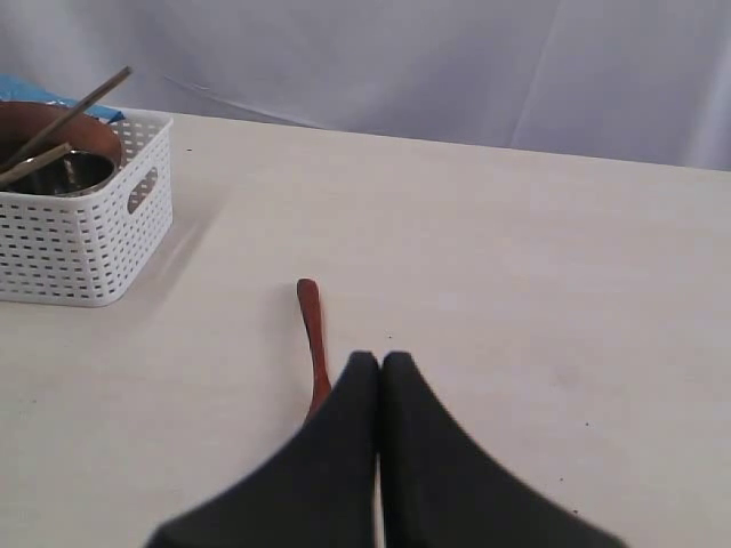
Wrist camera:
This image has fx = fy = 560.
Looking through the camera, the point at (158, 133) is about 16.8 inches away.
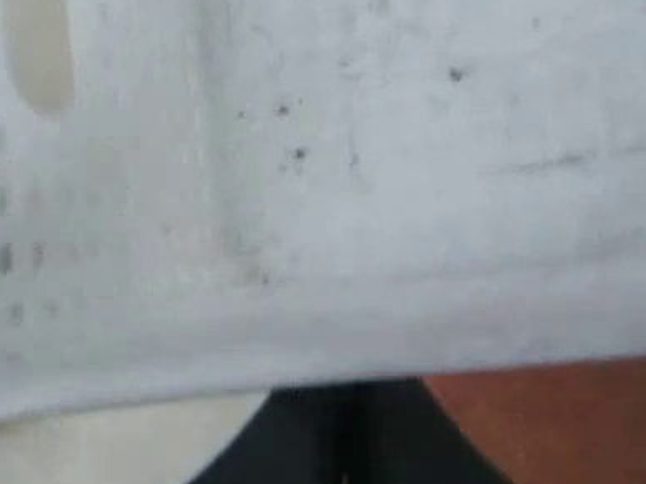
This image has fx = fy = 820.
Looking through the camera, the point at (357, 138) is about 7.1 inches away.
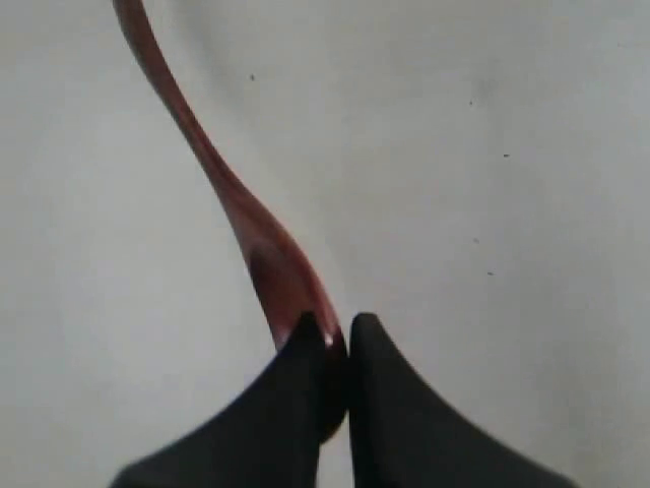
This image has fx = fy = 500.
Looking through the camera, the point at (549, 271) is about 10.4 inches away.
